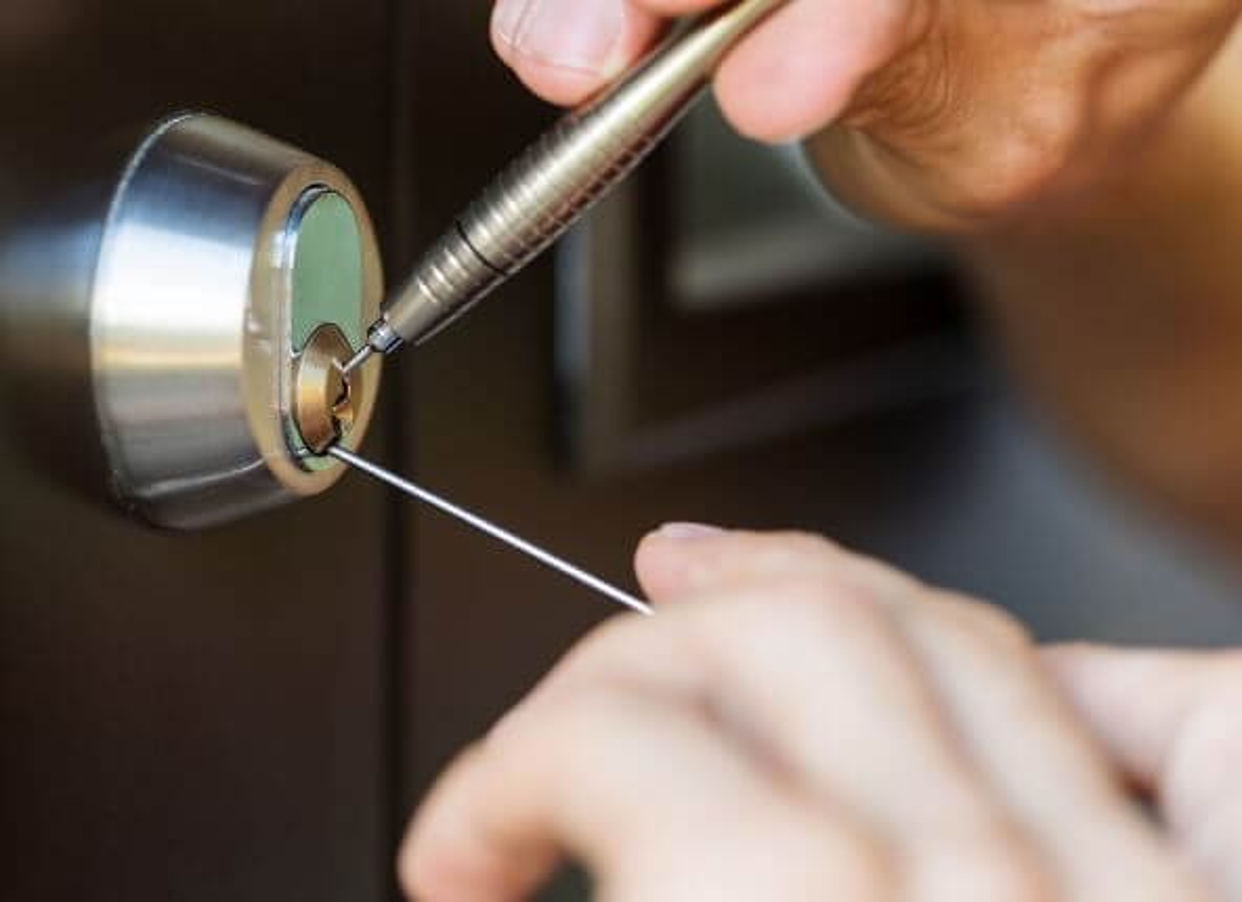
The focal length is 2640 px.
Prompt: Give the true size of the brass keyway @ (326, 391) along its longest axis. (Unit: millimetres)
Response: 15

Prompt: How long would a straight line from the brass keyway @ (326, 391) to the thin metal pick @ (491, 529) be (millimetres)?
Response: 27

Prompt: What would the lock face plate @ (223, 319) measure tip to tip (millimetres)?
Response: 45

